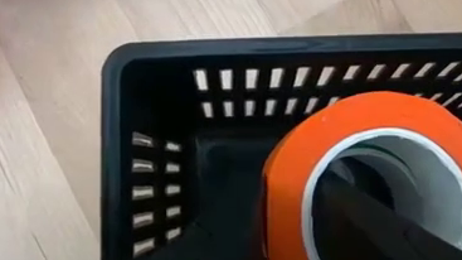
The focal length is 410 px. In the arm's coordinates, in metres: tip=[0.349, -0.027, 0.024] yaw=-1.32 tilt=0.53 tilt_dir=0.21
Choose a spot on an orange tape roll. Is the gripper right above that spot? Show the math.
Orange tape roll: pixel (383, 121)
Where the gripper would land: (295, 190)
Error right in the picture ≈ 0.017 m
Error up in the picture ≈ 0.015 m
Picture right, in the arm's axes = (cos(yaw), sin(yaw)) = (cos(-1.32), sin(-1.32)) = (0.248, -0.969)
Picture up, in the arm's axes = (-sin(yaw), cos(yaw)) = (0.969, 0.248)
Move = error right * picture right + error up * picture up = 0.017 * (0.248, -0.969) + 0.015 * (0.969, 0.248) = (0.019, -0.013) m
Target = tip + move = (0.349, -0.027) + (0.019, -0.013) = (0.368, -0.040) m
Distance to move = sqrt(0.019^2 + (-0.013)^2) = 0.023 m
Lined up (within 0.02 m)? 0.023 >= 0.02, so no
